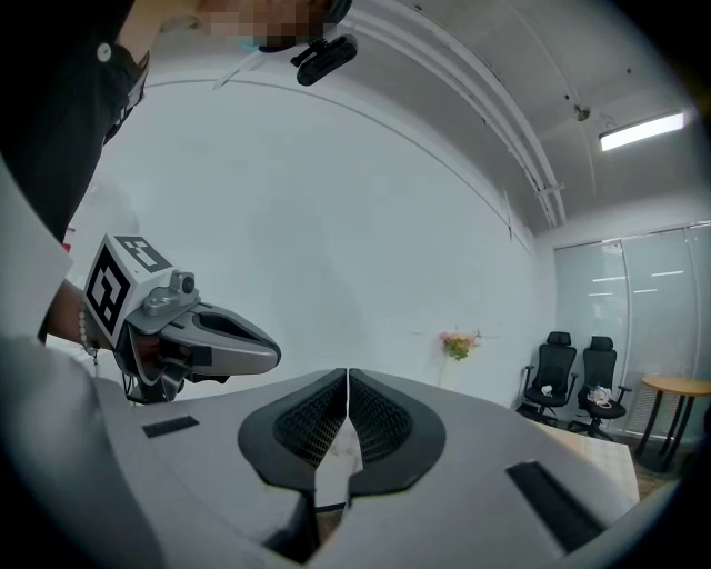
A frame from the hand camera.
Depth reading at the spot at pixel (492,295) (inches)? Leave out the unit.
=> 40.6
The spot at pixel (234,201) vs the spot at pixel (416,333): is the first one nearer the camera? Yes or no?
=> yes
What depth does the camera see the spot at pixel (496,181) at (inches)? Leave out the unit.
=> 51.7
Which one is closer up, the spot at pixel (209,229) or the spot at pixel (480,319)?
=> spot at pixel (209,229)
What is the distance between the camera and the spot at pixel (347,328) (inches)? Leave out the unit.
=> 23.2
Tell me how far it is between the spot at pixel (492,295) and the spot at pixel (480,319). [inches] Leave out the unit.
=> 10.1
